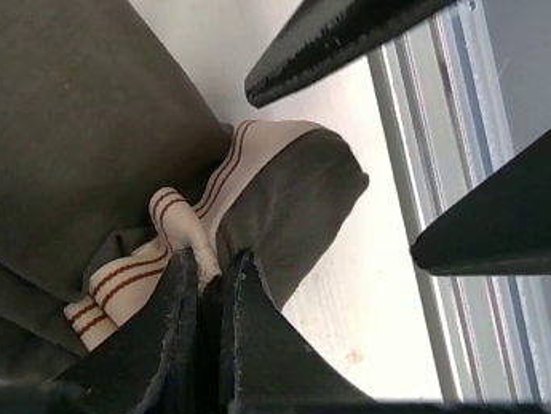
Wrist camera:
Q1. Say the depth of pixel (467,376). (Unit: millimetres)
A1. 283 mm

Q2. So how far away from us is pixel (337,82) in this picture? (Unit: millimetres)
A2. 239 mm

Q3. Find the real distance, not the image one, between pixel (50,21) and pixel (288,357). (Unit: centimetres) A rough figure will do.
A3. 9 cm

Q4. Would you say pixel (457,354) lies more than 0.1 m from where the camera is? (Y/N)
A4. Y

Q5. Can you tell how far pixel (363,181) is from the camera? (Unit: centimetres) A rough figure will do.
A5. 17 cm

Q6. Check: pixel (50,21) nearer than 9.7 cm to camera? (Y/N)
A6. N

